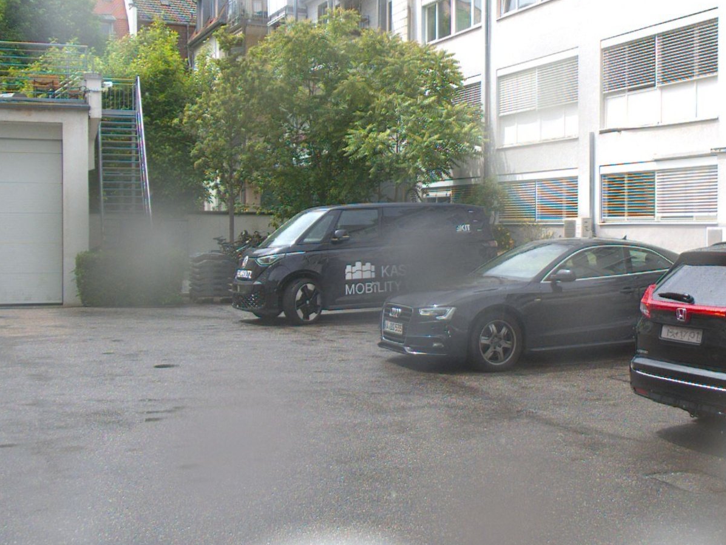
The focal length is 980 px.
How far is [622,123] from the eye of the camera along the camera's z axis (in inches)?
959

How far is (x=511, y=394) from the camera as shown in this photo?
9.25 metres

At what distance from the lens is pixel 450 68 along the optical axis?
2869 cm

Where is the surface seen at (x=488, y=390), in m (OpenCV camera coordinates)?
(1.24, 1.10, 9.59)

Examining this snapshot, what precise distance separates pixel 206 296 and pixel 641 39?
12.1m

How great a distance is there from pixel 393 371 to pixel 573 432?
3327mm

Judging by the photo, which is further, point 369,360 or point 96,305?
point 96,305

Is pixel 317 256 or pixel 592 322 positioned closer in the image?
pixel 592 322

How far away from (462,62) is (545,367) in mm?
22243

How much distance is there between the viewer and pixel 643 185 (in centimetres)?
2655

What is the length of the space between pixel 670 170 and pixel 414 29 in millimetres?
14657

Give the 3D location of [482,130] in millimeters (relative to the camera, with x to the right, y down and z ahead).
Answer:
(3373, -3831, 27556)

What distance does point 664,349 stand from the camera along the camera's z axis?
22.7ft

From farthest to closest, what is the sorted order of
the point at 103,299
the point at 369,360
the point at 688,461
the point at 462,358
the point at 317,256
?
the point at 103,299 → the point at 317,256 → the point at 369,360 → the point at 462,358 → the point at 688,461

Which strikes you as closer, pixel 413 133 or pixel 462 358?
pixel 462 358

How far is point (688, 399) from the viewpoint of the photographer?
265 inches

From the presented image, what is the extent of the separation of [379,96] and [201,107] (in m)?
5.03

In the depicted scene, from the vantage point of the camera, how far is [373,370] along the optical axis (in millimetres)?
10711

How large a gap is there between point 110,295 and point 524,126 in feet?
46.9

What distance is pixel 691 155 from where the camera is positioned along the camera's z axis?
21.8m

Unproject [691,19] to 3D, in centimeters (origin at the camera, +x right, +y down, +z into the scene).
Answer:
(743, -547, 2175)

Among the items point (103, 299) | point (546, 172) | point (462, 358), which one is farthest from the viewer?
point (546, 172)

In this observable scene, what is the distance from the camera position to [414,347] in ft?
35.4
